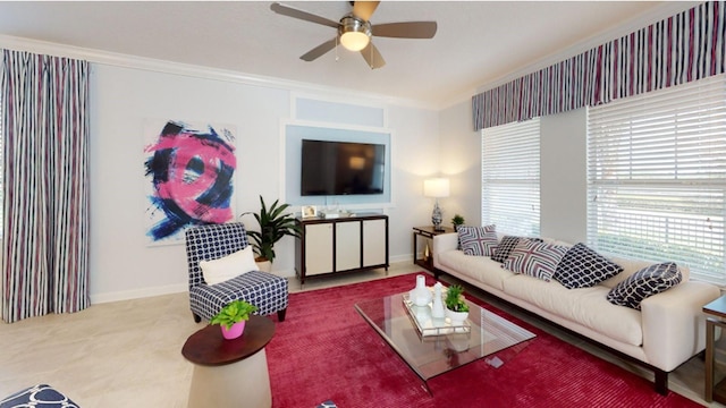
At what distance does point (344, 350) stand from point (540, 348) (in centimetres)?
157

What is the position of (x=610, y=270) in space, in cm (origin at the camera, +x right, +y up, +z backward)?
(213, -57, -250)

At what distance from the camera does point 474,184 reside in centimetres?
441

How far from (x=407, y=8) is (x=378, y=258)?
118 inches

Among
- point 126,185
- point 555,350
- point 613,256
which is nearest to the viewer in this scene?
point 555,350

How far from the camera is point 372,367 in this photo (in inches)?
82.6

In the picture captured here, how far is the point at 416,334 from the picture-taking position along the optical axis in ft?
6.48

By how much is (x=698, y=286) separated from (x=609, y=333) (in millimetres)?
711

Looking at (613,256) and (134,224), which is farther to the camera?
(134,224)

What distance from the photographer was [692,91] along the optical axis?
2297 millimetres

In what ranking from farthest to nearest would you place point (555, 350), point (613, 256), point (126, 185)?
point (126, 185) > point (613, 256) > point (555, 350)

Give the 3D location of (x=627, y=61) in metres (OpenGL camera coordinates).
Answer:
(2.34, 1.26, -2.56)

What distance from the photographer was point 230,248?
10.0ft

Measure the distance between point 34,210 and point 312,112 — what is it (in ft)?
10.4

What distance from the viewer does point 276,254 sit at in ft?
13.3

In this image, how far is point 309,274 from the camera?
3.74 meters

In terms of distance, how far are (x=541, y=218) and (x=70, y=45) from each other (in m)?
5.42

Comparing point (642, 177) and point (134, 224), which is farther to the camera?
point (134, 224)

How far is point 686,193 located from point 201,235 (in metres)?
4.29

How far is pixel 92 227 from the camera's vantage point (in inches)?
126

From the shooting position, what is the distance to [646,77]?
2455 mm

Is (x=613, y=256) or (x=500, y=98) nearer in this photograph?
(x=613, y=256)

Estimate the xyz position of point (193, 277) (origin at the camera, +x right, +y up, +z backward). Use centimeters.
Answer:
(-164, -71, -280)
